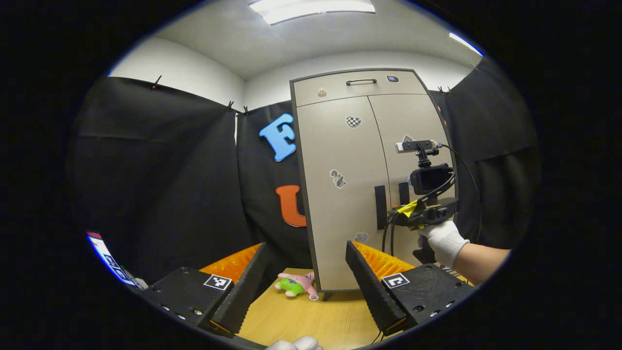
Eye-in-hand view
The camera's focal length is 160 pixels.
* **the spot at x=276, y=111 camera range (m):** 0.971
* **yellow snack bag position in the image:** yellow snack bag not found
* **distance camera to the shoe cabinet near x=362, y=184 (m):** 0.439
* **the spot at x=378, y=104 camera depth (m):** 0.423
